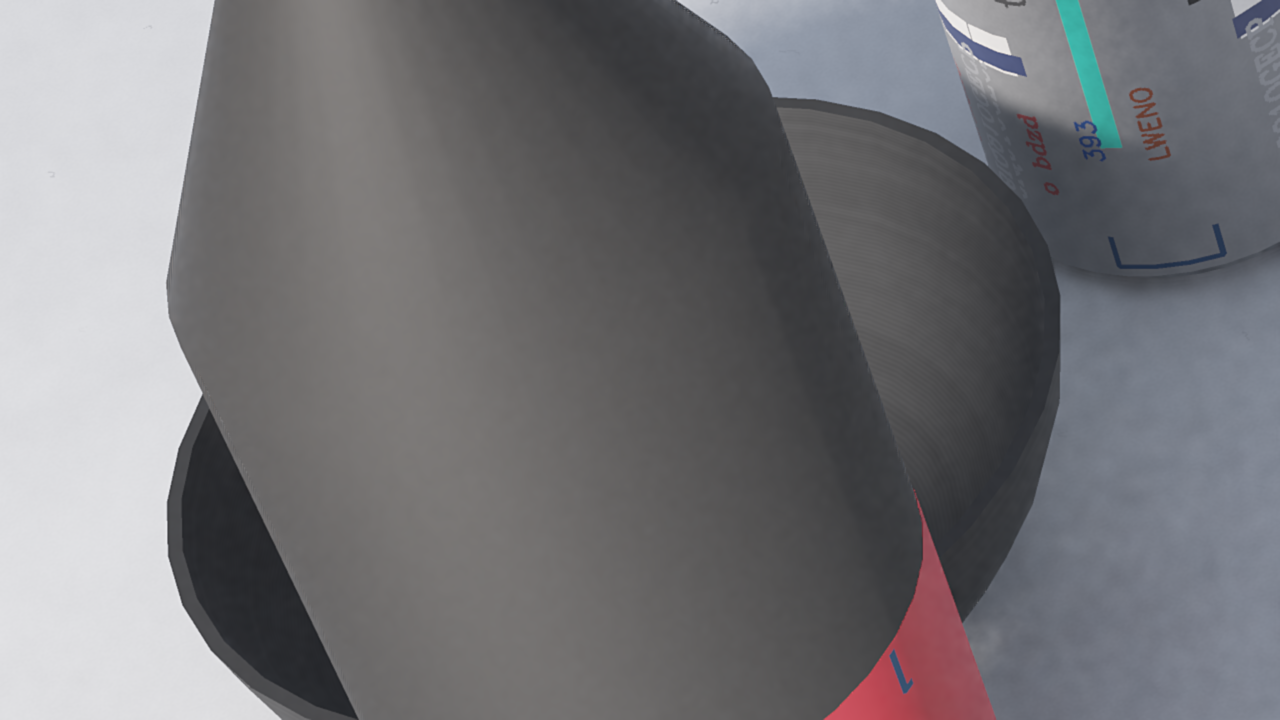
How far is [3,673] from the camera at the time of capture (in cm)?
98.0

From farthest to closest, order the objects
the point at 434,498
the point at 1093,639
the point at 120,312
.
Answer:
1. the point at 120,312
2. the point at 1093,639
3. the point at 434,498

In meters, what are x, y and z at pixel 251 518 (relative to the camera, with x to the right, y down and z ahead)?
(-0.075, 0.031, 0.928)

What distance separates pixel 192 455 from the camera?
918mm

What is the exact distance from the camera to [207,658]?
964 millimetres

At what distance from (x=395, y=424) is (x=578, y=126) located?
46mm

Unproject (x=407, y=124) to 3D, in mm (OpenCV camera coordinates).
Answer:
(-30, -30, 617)

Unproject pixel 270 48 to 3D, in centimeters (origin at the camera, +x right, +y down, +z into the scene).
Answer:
(-4.8, -4.0, 62.0)

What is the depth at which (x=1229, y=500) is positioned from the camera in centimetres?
91.1

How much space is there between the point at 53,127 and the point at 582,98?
51.3cm

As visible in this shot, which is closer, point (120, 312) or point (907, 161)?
point (907, 161)

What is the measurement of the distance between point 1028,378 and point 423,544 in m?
0.28

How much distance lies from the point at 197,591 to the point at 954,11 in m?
0.19

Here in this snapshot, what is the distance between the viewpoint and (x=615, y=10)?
633 millimetres

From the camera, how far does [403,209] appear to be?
619 mm

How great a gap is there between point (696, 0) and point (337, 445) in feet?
1.51

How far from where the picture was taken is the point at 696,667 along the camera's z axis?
0.66 metres

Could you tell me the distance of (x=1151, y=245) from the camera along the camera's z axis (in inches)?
37.43

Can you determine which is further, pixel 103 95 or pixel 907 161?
pixel 103 95

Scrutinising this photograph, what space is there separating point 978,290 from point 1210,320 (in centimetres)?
5.7

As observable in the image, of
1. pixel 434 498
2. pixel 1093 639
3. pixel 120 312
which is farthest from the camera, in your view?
pixel 120 312

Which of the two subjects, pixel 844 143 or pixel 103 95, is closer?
pixel 844 143

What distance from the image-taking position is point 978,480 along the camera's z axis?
0.91 meters
